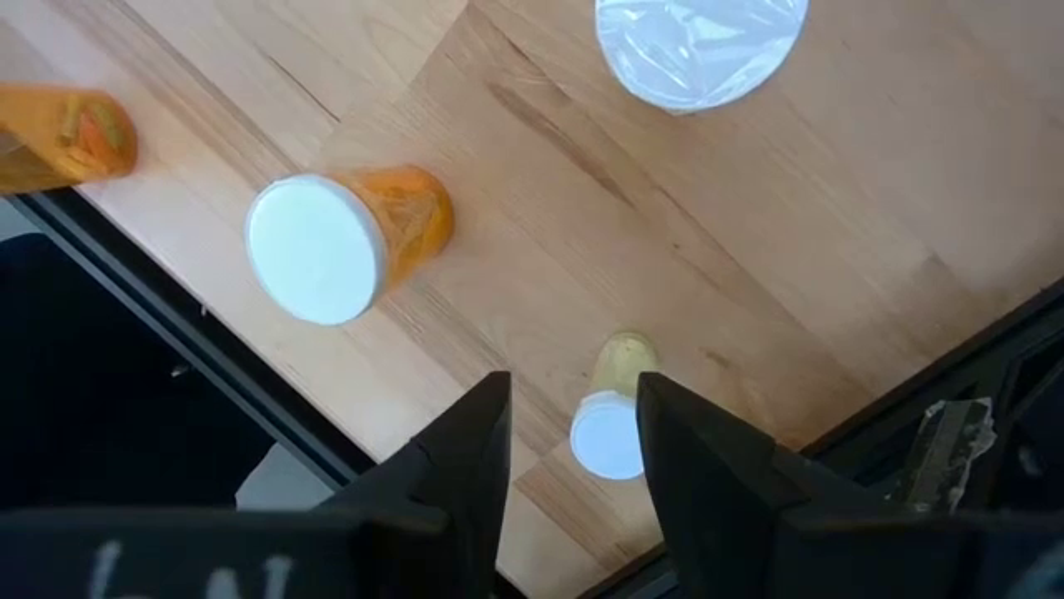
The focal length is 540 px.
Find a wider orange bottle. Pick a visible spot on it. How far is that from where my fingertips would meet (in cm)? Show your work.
Where the fingertips would meet: at (582, 393), depth ~ 10.9 cm
Wider orange bottle: at (68, 135), depth ~ 20.8 cm
Forward = object depth - fingertip depth = 20.8 - 10.9 = 9.9 cm
Right of the fingertips ~ -19.1 cm
Down from the fingertips ~ -8.3 cm
Total distance = sqrt(forward**2 + right**2 + down**2) = sqrt(9.9**2 + (-19.1)**2 + (-8.3)**2) = 23.1 cm
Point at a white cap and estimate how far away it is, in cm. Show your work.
Position in the image: (311, 232)
Edge pixels: (260, 193), (371, 304)
Apparent size = sqrt((371 - 260)**2 + (304 - 193)**2) = 157 px
Physical size ~ 4.3 cm
Distance from the camera = focal length * physical size / apparent size = 540 * 4.3 / 157 = 14.8 cm
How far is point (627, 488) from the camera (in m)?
0.233
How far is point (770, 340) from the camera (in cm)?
19.9
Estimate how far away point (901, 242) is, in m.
0.178
